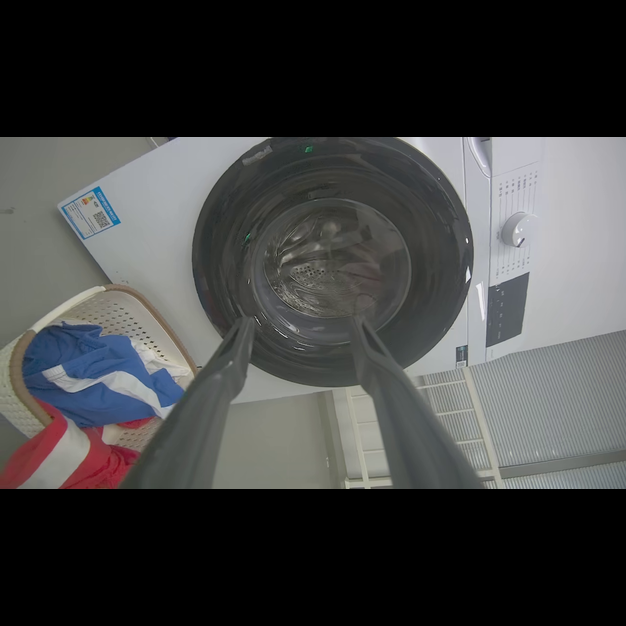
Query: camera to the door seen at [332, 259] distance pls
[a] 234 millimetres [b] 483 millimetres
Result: b
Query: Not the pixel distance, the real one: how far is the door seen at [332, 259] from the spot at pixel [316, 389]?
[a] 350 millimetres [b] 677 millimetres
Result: a
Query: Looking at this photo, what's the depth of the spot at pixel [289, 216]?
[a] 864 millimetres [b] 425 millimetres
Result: b
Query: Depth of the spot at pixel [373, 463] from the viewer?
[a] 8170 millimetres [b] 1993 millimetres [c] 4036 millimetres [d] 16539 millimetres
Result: b
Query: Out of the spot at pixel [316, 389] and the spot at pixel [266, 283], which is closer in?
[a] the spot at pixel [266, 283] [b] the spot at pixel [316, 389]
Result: a
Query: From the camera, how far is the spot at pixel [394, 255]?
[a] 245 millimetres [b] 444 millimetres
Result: b
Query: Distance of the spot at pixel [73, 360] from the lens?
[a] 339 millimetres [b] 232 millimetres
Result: a
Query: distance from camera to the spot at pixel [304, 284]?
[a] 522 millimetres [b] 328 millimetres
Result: a
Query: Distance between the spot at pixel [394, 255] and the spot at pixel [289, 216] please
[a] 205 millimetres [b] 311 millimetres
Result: a
